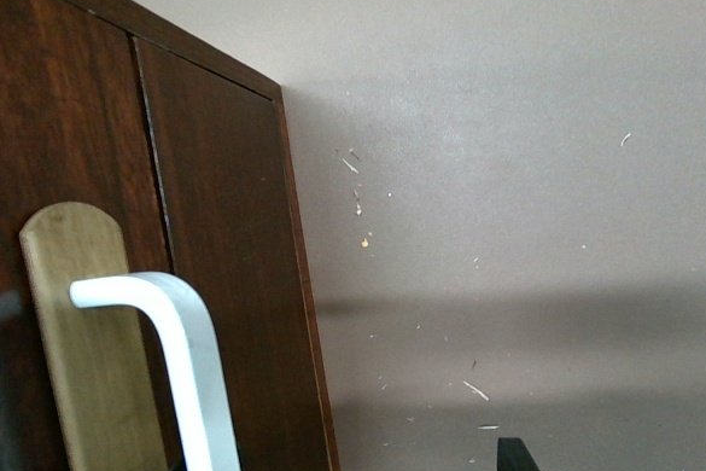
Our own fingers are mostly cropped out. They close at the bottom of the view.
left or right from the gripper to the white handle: left
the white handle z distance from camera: 0.12m
